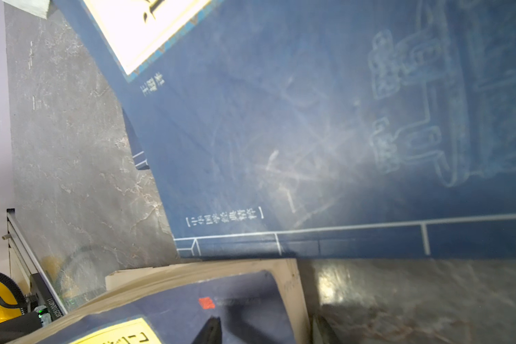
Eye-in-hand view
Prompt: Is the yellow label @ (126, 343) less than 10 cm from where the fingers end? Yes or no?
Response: yes

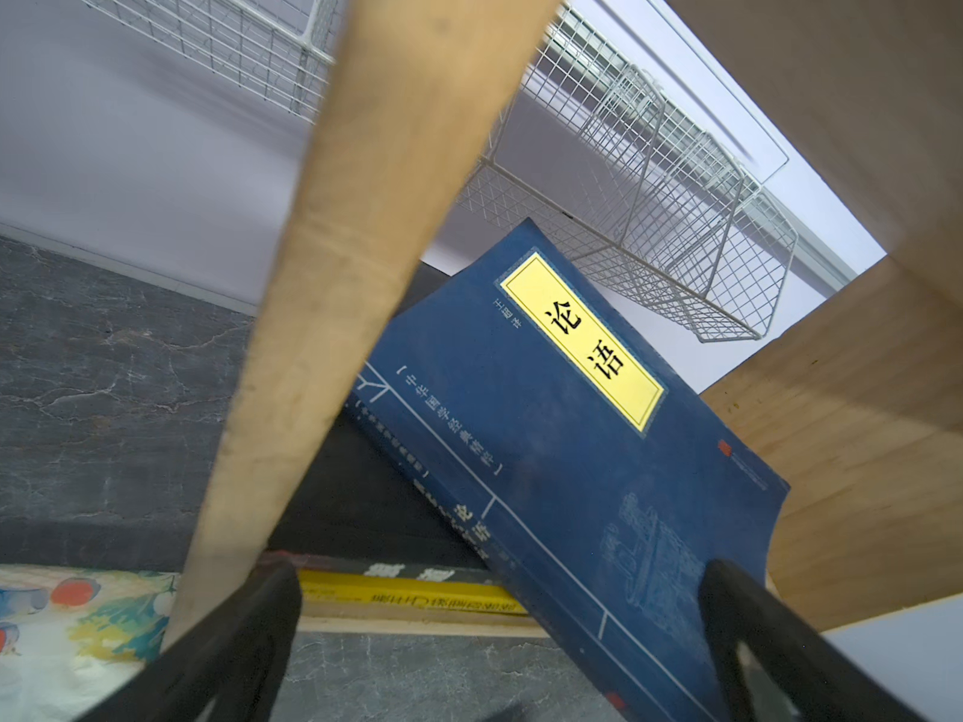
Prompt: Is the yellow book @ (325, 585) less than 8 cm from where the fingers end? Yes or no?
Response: yes

